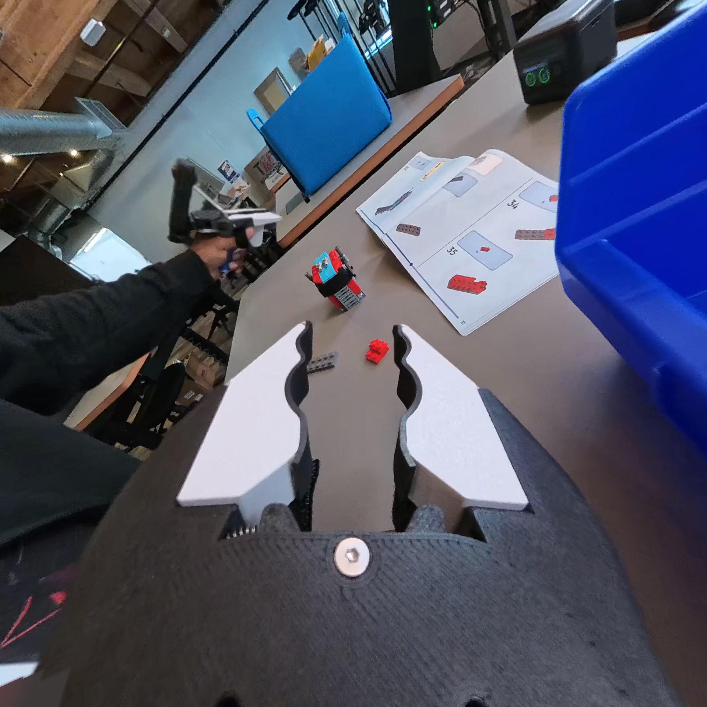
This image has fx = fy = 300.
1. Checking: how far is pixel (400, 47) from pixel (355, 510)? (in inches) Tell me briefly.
Straight-line distance, pixel (400, 47) to pixel (355, 510): 68.8 in.
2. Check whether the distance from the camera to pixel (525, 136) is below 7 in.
no
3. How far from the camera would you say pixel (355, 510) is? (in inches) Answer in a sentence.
Seen from the camera, pixel (355, 510) lies at a depth of 6.8 in.
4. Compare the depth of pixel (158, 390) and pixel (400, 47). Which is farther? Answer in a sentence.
Between pixel (158, 390) and pixel (400, 47), the one lying at greater depth is pixel (158, 390).
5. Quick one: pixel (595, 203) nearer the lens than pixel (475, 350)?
yes
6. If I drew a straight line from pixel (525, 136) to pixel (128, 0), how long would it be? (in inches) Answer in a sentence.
The real-world distance between pixel (525, 136) and pixel (128, 0) is approximately 249.3 in.
